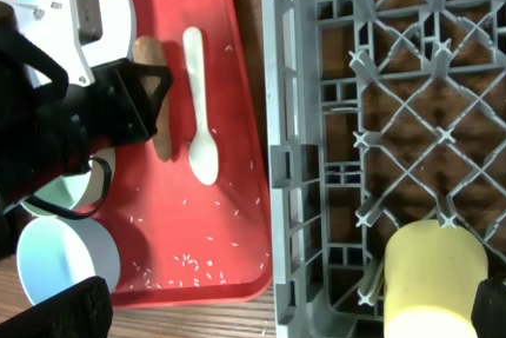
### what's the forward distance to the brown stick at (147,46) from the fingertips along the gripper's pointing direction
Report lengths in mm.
313

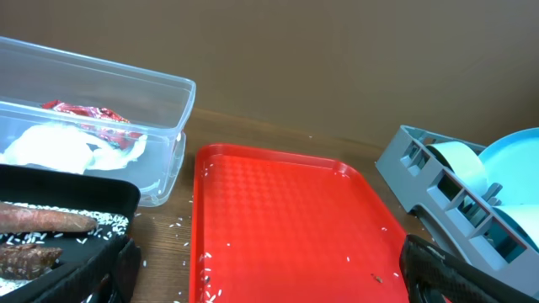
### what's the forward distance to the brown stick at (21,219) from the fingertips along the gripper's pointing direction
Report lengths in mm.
119

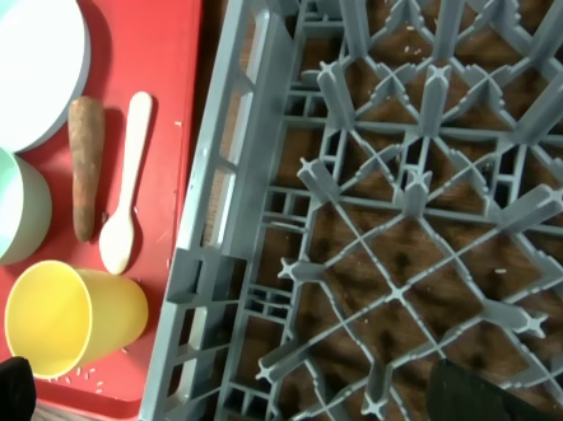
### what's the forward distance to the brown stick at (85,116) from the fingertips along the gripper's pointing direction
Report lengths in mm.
285

